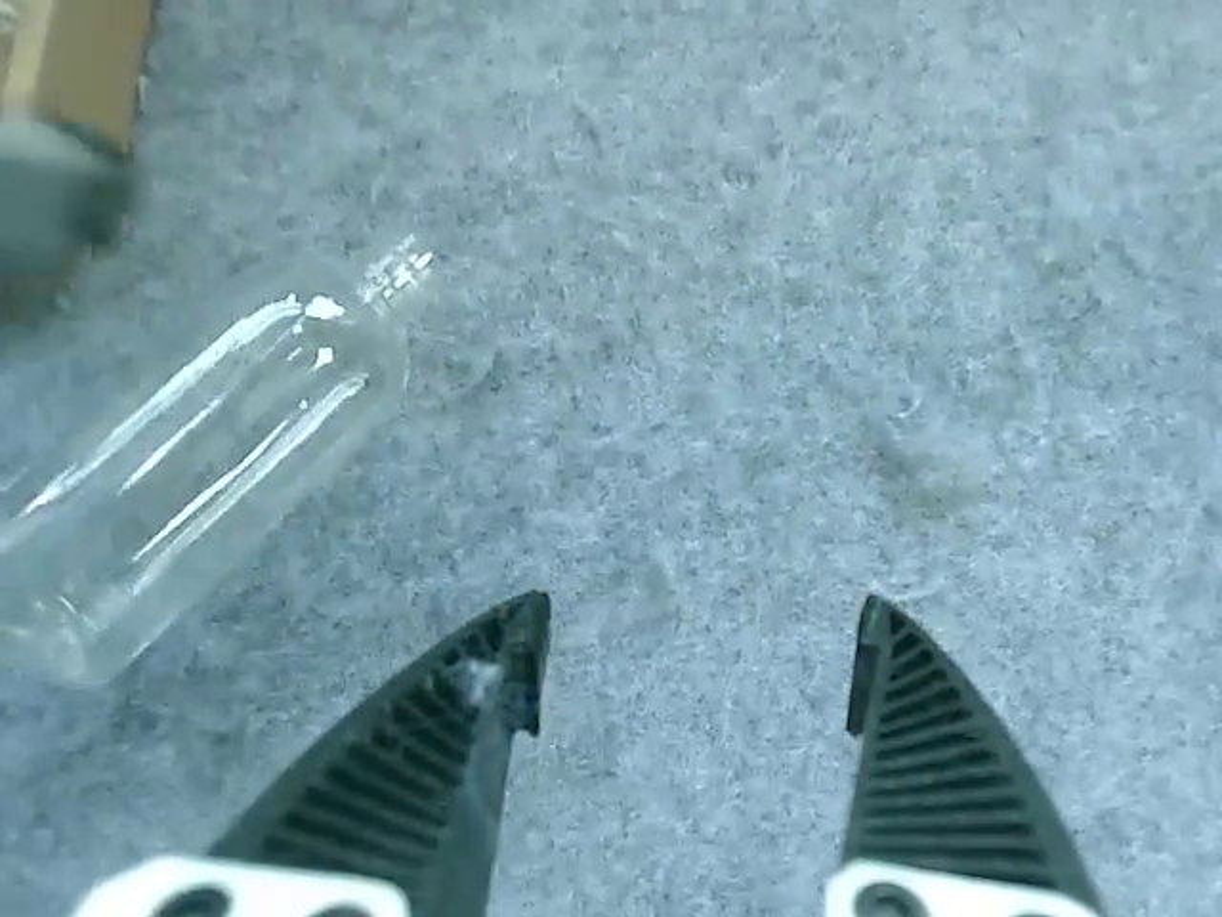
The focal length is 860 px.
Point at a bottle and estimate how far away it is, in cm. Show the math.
Location: (176, 488)
Opposite edges: (155, 390), (276, 527)
Size in pixels = √((276 - 155)² + (527 - 390)²) = 183 px
True size ≈ 4.2 cm
Depth = focal length · true size / size in pixels = 860 · 4.2 / 183 = 19.7 cm
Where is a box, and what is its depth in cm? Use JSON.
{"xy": [69, 52], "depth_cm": 17.4}
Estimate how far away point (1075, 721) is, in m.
0.209
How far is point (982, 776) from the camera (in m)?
0.090
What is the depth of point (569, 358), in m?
0.209
